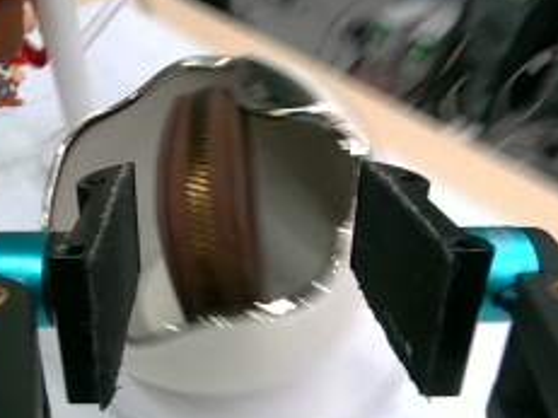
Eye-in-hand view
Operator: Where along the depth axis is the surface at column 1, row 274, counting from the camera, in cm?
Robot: approx. 7.9 cm
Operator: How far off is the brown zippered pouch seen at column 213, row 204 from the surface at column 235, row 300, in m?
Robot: approx. 0.029 m
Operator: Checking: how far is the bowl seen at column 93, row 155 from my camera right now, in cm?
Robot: approx. 21.0 cm
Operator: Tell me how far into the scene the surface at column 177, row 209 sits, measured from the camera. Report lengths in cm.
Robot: approx. 15.0 cm
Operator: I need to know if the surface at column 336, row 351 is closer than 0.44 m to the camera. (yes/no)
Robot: yes
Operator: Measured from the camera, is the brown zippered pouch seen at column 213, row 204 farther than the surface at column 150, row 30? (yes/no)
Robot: no
